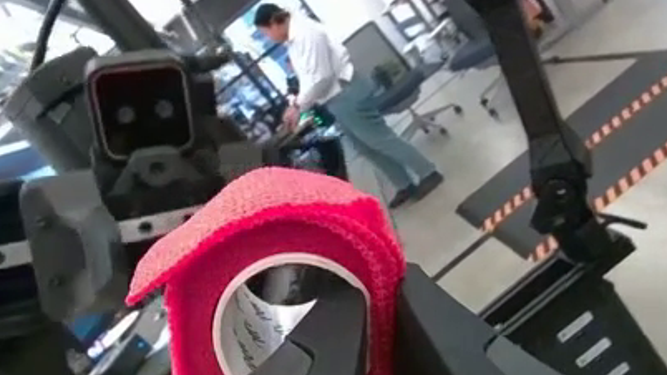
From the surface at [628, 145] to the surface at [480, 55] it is 1.93 meters.
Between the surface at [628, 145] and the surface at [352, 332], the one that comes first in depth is the surface at [352, 332].
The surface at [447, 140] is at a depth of 4.33 meters.
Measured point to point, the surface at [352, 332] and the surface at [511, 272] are 2.39 meters apart.
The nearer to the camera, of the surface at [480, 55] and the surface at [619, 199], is the surface at [619, 199].
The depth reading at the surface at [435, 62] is 4.65 meters.
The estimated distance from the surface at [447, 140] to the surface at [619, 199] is 2.14 meters.
